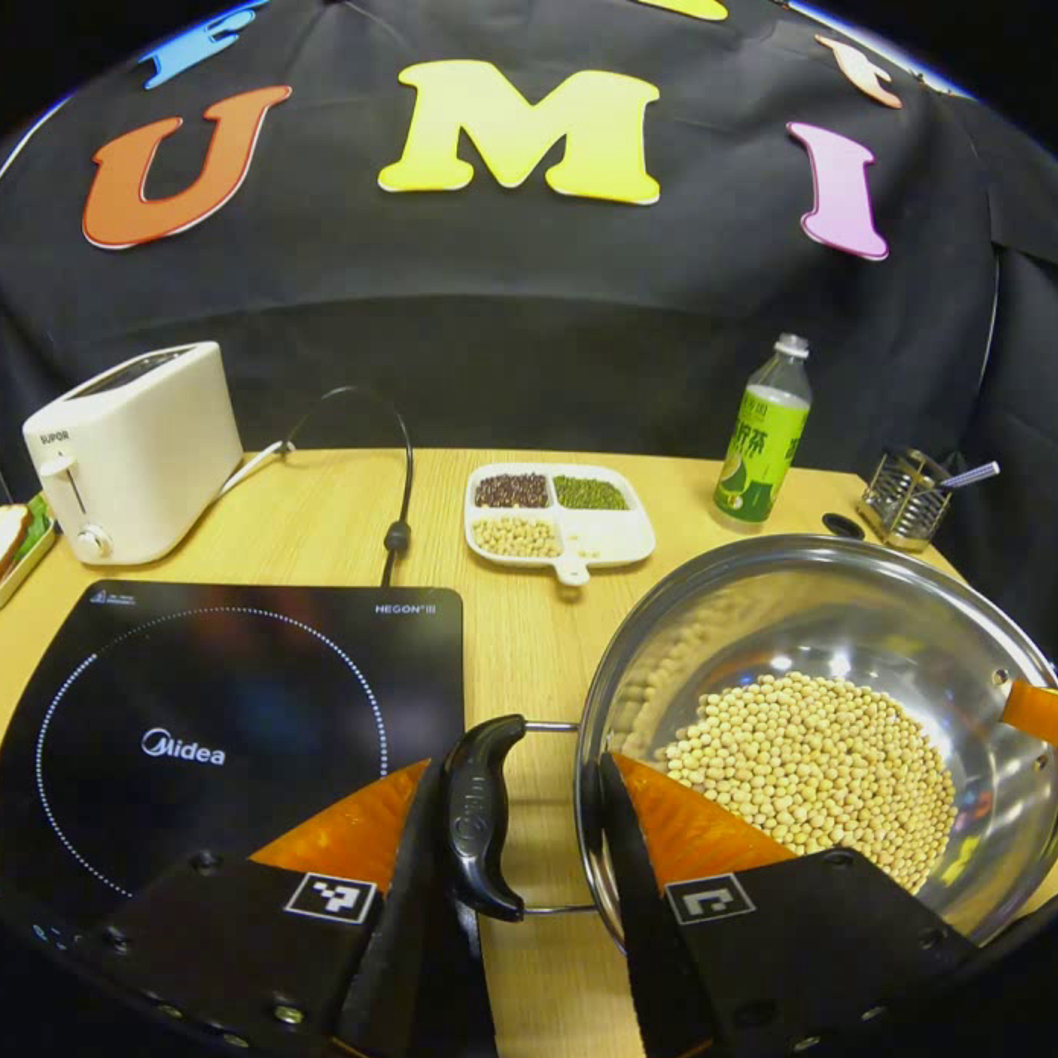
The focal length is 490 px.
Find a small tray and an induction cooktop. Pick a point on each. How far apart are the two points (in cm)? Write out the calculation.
Small tray: pixel (605, 535), depth ≈ 36.7 cm
Induction cooktop: pixel (226, 702), depth ≈ 18.4 cm
Gap in the image plane ≈ 21.9 cm
Depth gap = 36.7 - 18.4 = 18.3 cm
Straight-line distance = √(gap in the image plane² + depth gap²) = √(21.9² + 18.3²) = 28.5 cm
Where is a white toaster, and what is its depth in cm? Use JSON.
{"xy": [131, 443], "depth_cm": 25.6}
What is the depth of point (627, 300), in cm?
51.8
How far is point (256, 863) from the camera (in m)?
0.063
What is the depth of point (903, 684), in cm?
20.4
